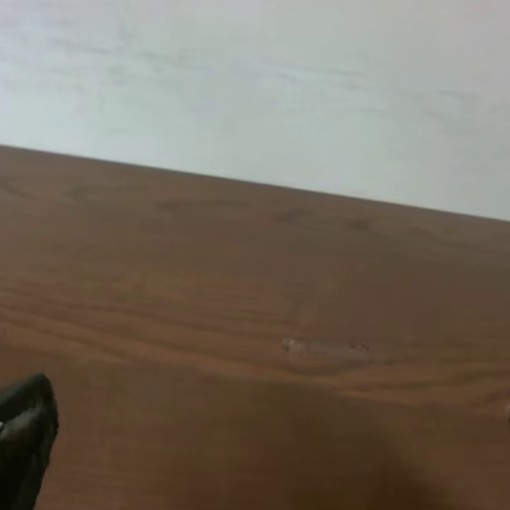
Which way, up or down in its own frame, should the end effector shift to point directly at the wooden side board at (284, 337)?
Down

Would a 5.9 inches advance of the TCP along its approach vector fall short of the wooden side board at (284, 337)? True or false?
True

